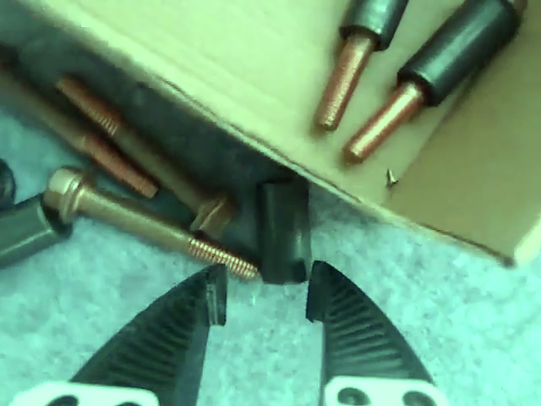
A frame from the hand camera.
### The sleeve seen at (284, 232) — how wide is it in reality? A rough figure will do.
18 mm.

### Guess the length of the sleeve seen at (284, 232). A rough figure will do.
34 mm.

